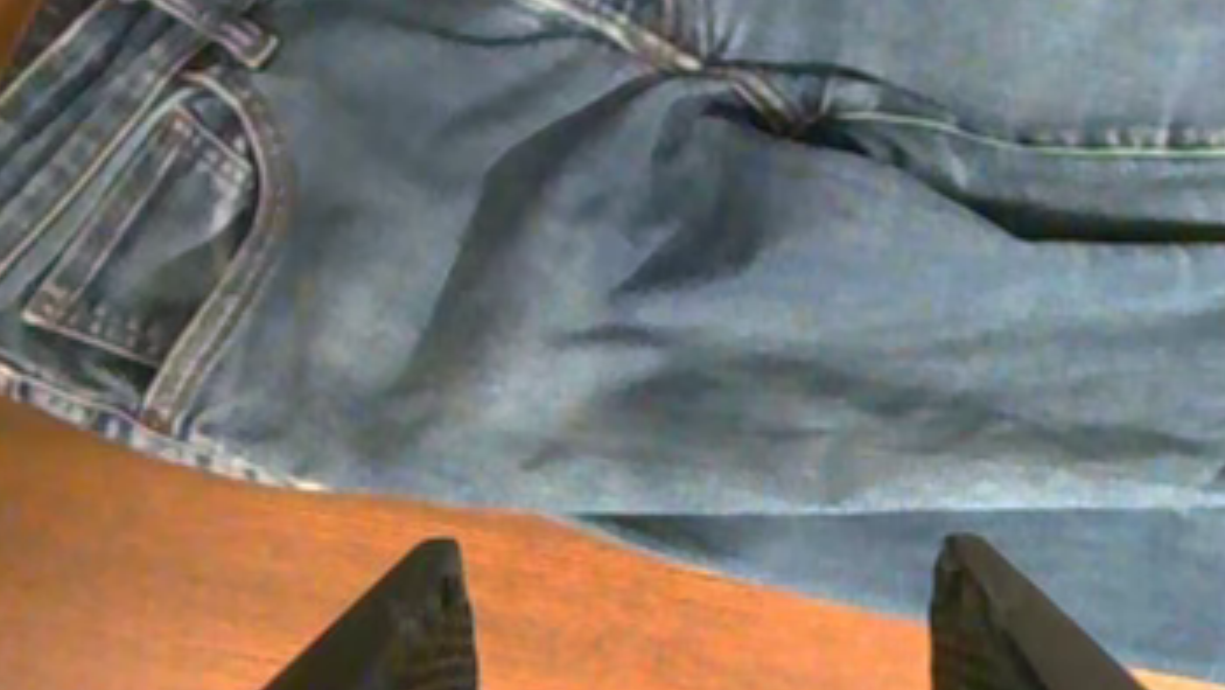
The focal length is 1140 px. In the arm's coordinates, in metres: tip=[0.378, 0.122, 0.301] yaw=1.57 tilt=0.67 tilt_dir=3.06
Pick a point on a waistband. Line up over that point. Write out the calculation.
Waistband: at (148, 19)
Spot straight below the gripper: (652, 483)
Error right in the image ≈ -0.179 m
Error up in the image ≈ 0.157 m
Image right, in the arm's axes = (cos(yaw), sin(yaw)) = (cos(1.57), sin(1.57)) = (0.001, 1.000)
Image up, in the arm's axes = (-sin(yaw), cos(yaw)) = (-1.000, 0.001)
Move = error right × image right + error up × image up = -0.179 × (0.001, 1.000) + 0.157 × (-1.000, 0.001) = (-0.157, -0.179) m
Goal = tip + move = (0.378, 0.122) + (-0.157, -0.179) = (0.221, -0.057) m
Length of the move = √((-0.157)² + (-0.179)²) = 0.238 m
Lined up already (within 0.02 m)? 0.238 ≥ 0.02, so no
